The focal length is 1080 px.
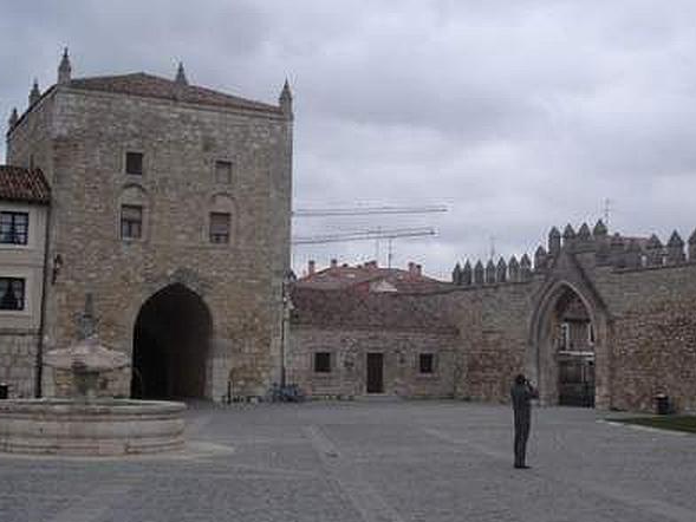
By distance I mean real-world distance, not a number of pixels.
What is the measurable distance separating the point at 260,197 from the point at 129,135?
498cm

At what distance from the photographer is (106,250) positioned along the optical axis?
3553 centimetres

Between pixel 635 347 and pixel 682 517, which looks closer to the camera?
pixel 682 517

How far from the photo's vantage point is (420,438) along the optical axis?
2147 centimetres

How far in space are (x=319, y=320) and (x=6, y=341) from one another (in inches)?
453

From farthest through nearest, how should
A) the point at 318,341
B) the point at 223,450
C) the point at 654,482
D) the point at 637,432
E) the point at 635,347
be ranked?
the point at 318,341, the point at 635,347, the point at 637,432, the point at 223,450, the point at 654,482

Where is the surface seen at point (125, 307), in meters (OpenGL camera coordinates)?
(-7.24, -1.52, -35.70)

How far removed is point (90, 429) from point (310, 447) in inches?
161

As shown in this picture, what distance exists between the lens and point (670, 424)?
2554 centimetres

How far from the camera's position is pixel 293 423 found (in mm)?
26036

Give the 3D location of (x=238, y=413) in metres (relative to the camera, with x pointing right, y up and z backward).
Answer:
(-3.02, -4.21, -30.03)

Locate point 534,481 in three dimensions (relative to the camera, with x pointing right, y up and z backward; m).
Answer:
(2.38, -2.81, -13.82)

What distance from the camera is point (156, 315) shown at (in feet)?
138

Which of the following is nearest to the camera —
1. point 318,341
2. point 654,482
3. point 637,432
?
point 654,482

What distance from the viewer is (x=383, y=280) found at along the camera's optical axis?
68064 millimetres

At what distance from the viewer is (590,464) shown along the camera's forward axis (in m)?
16.1

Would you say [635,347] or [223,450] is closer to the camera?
[223,450]

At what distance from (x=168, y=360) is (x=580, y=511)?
107 ft

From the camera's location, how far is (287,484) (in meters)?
13.2

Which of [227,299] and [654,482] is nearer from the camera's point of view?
[654,482]

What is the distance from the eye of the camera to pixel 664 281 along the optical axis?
31481 mm

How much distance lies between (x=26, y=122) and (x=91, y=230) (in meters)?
6.90

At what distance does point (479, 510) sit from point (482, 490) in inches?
70.7
